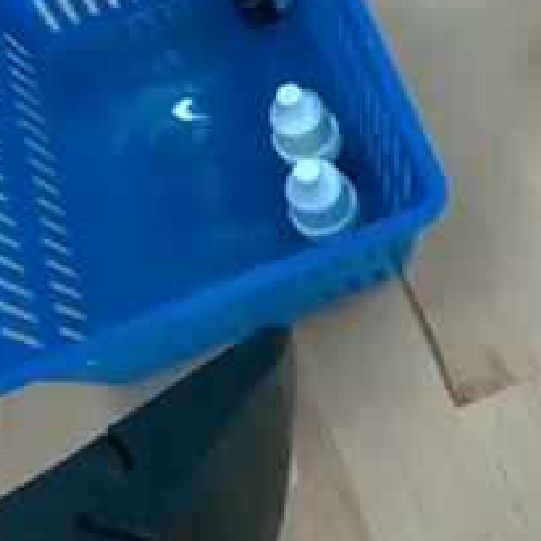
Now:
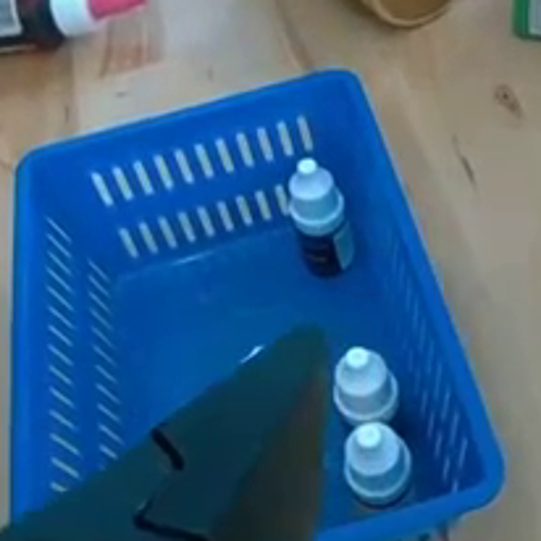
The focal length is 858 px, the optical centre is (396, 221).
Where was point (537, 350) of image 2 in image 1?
[486, 84]
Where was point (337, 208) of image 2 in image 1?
out of view
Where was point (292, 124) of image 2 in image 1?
out of view
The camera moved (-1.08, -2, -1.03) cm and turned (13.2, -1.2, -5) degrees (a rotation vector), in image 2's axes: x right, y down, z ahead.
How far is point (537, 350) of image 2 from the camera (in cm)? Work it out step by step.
Match in image 1: (486, 84)
Lens distortion: small
Corrected for the turn = (486, 84) rotated by (-13.2, 1.2, 5) degrees = (506, 292)
Disparity in y = 292 − 350 = -58 px
Pixels from centre = 292 − 221 = 71 px
Depth = (focal length × move down − pixels from centre × move ahead) / disparity = (858 × (-2) − 71 × (-1.03)) / (-58) = (-1716 − (-73.13)) / (-58) = -1642.87 / (-58) = 28.3 cm
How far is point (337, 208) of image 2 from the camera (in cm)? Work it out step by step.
Match in image 1: out of view, so can't triangulate
Estimated depth ≈ 27.7 cm
